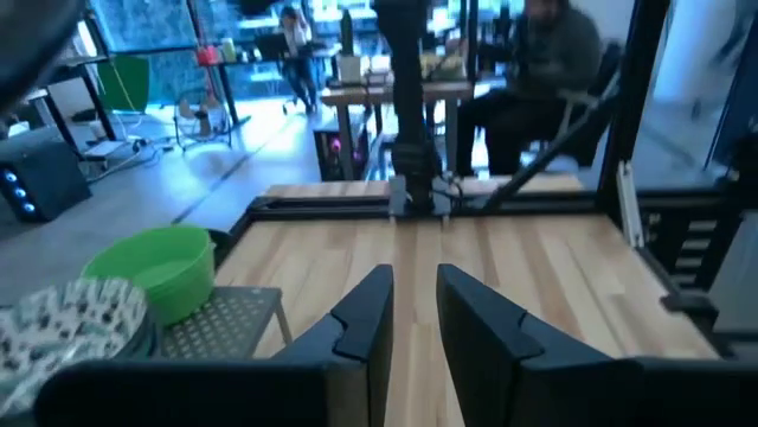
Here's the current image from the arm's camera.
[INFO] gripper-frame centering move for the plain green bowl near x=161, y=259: left 0.260 m and down 0.136 m
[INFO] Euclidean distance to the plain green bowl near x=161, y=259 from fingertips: 0.413 m
